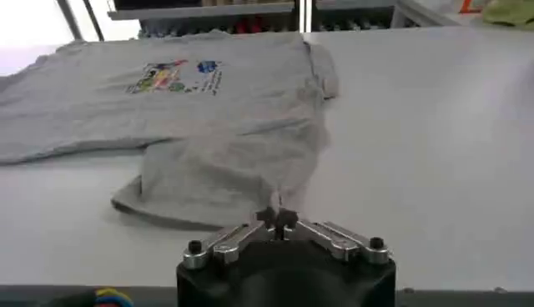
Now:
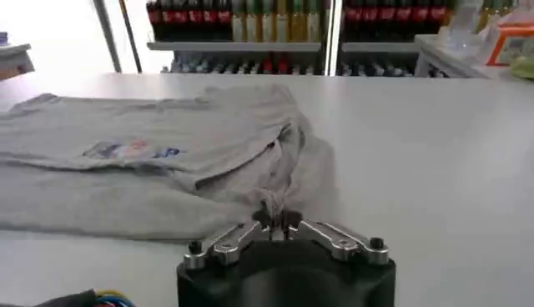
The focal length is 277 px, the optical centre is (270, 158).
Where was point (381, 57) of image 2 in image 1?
[357, 15]
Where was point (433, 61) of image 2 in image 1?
[408, 13]
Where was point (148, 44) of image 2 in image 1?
[110, 14]
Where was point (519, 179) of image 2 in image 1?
[484, 119]
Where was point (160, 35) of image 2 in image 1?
[121, 2]
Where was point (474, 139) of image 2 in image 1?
[443, 84]
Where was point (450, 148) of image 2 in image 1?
[420, 95]
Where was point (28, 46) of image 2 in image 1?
out of view
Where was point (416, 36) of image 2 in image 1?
out of view
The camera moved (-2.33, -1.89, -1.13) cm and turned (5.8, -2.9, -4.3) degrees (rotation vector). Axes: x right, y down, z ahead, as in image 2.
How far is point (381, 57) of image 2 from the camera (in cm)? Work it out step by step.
Match in image 1: (357, 15)
Lens distortion: small
With the camera's turn undone = (357, 15) rotated by (-5.8, 2.9, 4.3) degrees = (378, 54)
Parallax in x = 378 − 381 = -3 px, too small to triangulate
Estimated depth ≈ 148.3 cm
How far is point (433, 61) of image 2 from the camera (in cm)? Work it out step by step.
Match in image 1: (408, 13)
Lens distortion: small
With the camera's turn undone = (408, 13) rotated by (-5.8, 2.9, 4.3) degrees = (429, 55)
Parallax in y = 55 − 61 = -6 px, too small to triangulate
Estimated depth ≈ 100.5 cm
